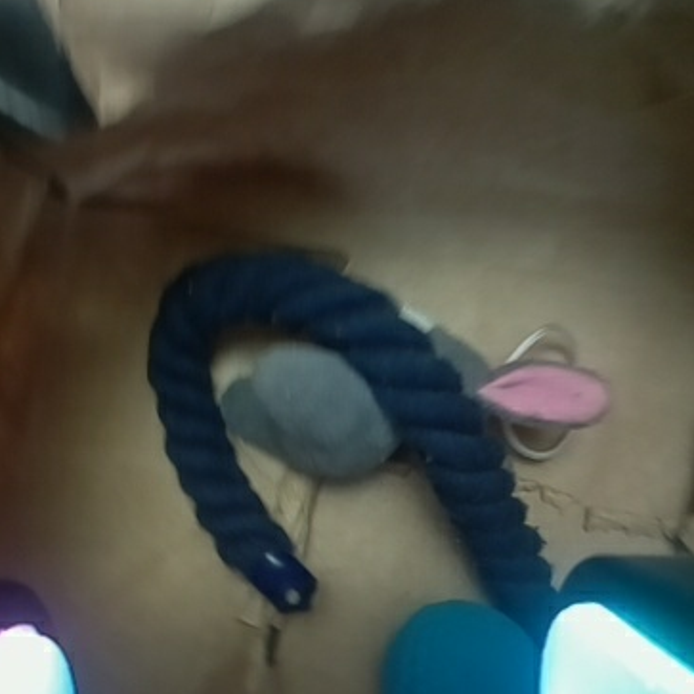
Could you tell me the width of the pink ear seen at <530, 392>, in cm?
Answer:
1.3 centimetres.
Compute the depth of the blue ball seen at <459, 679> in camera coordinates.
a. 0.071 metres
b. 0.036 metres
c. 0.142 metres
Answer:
c. 0.142 metres
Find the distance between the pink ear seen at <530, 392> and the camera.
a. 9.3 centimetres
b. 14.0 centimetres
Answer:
b. 14.0 centimetres
